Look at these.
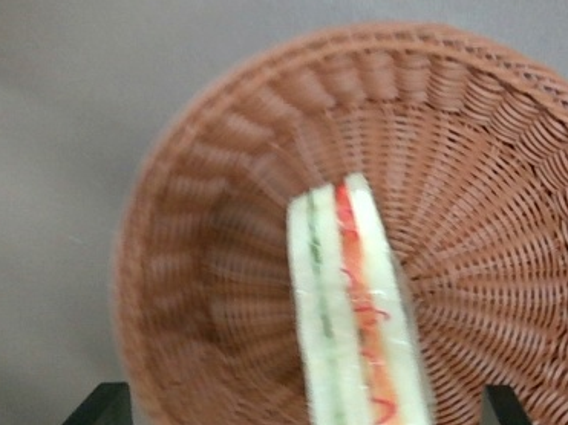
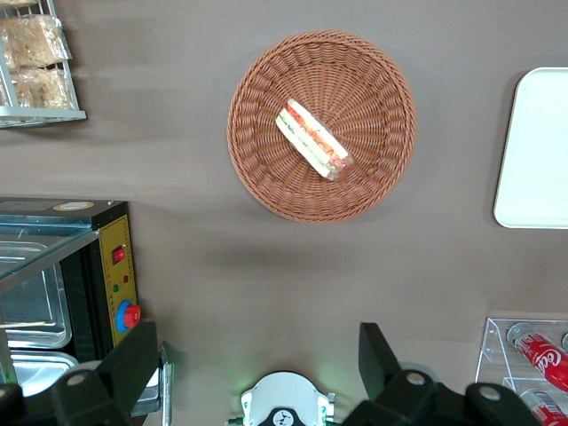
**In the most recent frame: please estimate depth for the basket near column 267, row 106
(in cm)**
I'd say 57.2 cm.

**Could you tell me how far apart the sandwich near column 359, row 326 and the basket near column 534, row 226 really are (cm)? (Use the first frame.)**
Best guess: 13.2 cm.

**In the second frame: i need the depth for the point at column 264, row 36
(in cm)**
55.5 cm.

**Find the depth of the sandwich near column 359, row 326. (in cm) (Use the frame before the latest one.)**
Roughly 27.4 cm.

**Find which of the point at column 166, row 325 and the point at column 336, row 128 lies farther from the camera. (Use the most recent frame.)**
The point at column 166, row 325 is more distant.

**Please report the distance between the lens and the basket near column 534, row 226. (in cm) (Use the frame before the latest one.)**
I'd say 33.1 cm.

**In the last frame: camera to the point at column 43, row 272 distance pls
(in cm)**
Looks like 53.7 cm.

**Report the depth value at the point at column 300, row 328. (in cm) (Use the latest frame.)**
Maybe 69.9 cm.

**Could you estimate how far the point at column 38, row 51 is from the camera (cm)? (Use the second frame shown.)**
Close to 53.0 cm.

